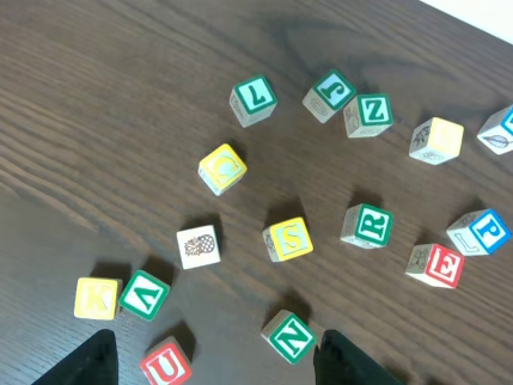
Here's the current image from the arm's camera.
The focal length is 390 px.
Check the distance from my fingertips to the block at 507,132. 0.386 metres.
